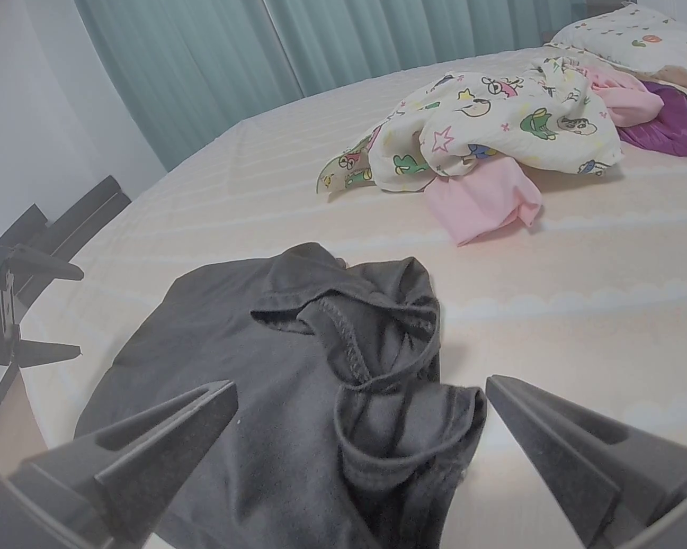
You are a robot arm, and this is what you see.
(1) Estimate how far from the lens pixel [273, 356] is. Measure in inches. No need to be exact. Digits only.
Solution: 7
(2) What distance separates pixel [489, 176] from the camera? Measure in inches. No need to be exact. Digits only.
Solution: 8
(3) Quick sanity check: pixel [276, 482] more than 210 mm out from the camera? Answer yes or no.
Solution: no
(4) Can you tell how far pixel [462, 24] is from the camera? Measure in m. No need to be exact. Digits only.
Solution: 0.93
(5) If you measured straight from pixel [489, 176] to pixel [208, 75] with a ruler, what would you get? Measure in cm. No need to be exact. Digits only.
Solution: 202
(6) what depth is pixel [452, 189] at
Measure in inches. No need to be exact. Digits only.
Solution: 9
